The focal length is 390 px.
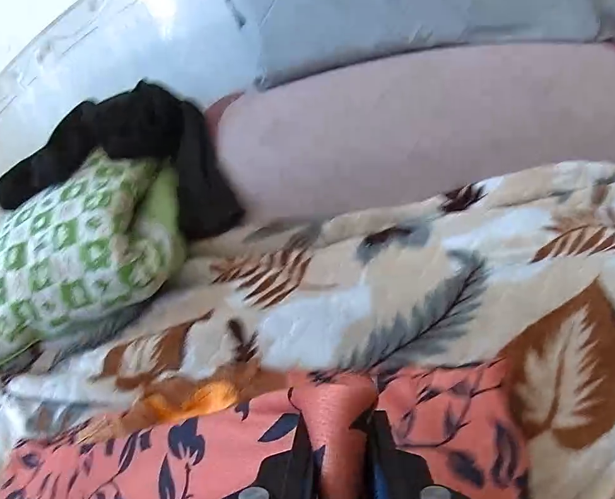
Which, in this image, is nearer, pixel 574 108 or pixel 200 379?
pixel 200 379

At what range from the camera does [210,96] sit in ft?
2.404

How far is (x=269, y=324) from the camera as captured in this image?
0.354 metres

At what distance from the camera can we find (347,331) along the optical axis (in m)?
0.325

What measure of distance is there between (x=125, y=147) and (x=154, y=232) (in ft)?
0.578

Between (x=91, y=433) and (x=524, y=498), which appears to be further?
(x=91, y=433)

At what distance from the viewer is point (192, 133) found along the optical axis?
528 millimetres

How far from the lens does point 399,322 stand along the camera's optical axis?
1.031ft

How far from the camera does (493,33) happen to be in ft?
1.534

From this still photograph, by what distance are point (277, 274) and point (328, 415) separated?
1.123 ft

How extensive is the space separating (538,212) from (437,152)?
0.141 meters

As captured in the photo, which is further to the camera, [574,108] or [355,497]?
[574,108]

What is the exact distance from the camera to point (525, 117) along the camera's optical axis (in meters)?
0.412

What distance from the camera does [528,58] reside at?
42.9 centimetres

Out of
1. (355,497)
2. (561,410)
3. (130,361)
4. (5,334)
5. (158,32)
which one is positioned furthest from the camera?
(158,32)

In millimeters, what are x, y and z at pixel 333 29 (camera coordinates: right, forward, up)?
(33, 517, 337)

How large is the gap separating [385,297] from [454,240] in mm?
107

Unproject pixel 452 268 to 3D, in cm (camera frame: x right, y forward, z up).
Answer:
(13.7, 34.9, -1.6)

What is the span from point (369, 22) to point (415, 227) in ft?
1.083

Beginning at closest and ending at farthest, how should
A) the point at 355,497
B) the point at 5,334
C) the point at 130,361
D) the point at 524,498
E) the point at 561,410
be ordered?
the point at 355,497 → the point at 524,498 → the point at 561,410 → the point at 130,361 → the point at 5,334

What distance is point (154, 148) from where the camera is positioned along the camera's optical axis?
0.545m

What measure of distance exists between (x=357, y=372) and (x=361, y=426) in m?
0.192

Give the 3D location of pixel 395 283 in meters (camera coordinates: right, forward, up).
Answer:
(0.082, 0.353, -0.031)
